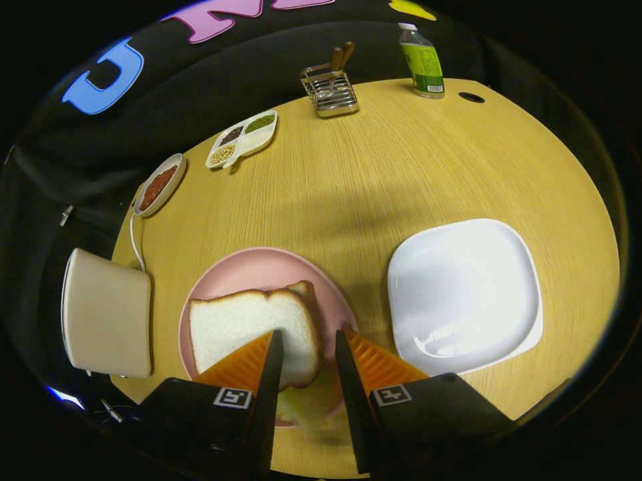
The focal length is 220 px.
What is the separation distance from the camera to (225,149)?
367mm

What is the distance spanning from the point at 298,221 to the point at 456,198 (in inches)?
6.84

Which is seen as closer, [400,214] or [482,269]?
[482,269]

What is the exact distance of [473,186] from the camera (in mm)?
186

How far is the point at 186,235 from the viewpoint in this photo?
0.316 meters

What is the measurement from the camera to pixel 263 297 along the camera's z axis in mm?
164

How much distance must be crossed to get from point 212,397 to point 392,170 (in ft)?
0.882

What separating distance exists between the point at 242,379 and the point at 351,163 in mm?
268

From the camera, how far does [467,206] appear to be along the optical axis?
0.181m

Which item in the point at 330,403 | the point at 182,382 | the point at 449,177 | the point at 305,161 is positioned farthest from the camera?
the point at 305,161

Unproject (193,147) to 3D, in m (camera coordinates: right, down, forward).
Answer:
(-0.356, -0.308, 0.495)

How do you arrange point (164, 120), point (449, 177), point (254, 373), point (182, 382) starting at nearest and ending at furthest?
point (182, 382), point (254, 373), point (449, 177), point (164, 120)

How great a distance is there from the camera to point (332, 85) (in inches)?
10.63

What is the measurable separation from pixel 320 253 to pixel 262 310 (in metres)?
0.089

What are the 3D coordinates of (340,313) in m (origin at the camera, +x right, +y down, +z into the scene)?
(0.016, 0.067, 0.167)

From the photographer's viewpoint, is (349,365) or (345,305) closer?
(349,365)

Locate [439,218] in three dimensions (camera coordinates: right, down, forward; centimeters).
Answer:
(11.3, -2.5, 18.7)

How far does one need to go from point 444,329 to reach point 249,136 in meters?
0.442

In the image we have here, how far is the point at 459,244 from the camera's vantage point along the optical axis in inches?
6.25

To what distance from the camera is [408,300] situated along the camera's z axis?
0.514 feet

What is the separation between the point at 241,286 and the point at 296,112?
388 mm

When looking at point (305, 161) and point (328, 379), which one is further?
point (305, 161)

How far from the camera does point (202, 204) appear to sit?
0.335 meters
